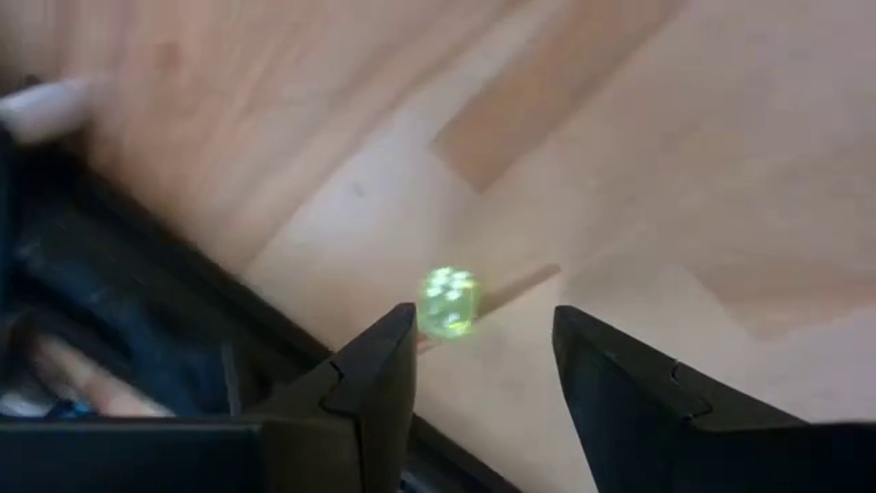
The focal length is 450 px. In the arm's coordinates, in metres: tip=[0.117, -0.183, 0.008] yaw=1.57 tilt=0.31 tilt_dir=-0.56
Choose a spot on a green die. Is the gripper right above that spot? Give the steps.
Green die: at (449, 301)
Spot straight below the gripper: (486, 294)
Gap right in the image ~ -0.009 m
Gap up in the image ~ 0.001 m
Image right, in the arm's axes = (cos(yaw), sin(yaw)) = (cos(1.57), sin(1.57)) = (0.001, 1.000)
Image up, in the arm's axes = (-sin(yaw), cos(yaw)) = (-1.000, 0.001)
Move = gap right * image right + gap up * image up = -0.009 * (0.001, 1.000) + 0.001 * (-1.000, 0.001) = (-0.001, -0.009) m
Goal = tip + move = (0.117, -0.183) + (-0.001, -0.009) = (0.116, -0.192) m
Distance to move = sqrt((-0.001)**2 + (-0.009)**2) = 0.009 m
Lined up (within 0.02 m)? 0.009 < 0.02, so yes
